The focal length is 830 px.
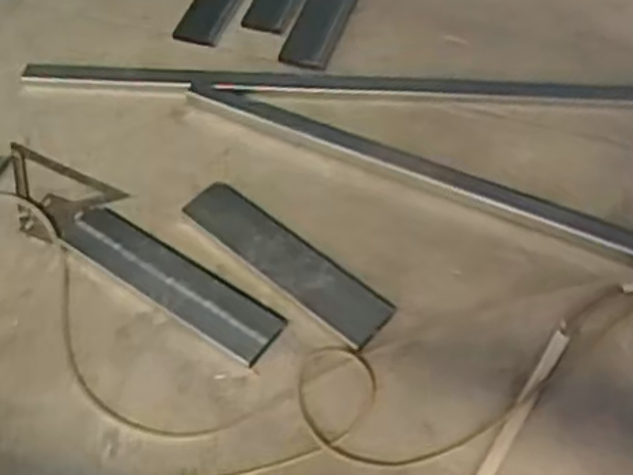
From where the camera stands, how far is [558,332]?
1.369 meters

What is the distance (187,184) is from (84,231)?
0.207 metres

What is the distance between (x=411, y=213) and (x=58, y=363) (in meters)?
0.674

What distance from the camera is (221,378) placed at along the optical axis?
1.353 metres

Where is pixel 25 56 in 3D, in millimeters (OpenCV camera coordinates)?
(-609, -378, 1753)

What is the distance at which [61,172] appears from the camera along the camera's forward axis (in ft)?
5.266

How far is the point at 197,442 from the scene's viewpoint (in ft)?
4.260

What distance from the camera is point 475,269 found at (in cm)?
145.3

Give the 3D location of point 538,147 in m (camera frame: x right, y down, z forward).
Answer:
(0.432, -0.174, 1.612)

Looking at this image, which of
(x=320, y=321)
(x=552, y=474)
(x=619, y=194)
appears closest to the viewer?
(x=552, y=474)

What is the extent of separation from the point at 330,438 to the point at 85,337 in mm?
463

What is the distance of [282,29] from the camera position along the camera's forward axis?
1.804m

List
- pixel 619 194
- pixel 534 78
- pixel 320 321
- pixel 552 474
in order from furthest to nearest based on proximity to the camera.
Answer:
pixel 534 78 → pixel 619 194 → pixel 320 321 → pixel 552 474

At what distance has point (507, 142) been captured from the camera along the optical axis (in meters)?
1.619

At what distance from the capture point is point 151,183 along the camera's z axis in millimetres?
1586

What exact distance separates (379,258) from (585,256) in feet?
1.186

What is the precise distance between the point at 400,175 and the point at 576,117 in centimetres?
38.5

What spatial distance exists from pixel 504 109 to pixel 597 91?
0.702ft

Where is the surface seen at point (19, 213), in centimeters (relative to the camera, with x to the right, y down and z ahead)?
(-55.1, -4.5, 155.8)

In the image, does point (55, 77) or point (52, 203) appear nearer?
point (52, 203)

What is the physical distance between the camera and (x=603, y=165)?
1588 mm

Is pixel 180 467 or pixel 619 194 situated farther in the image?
pixel 619 194

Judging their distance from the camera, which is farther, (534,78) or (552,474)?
(534,78)
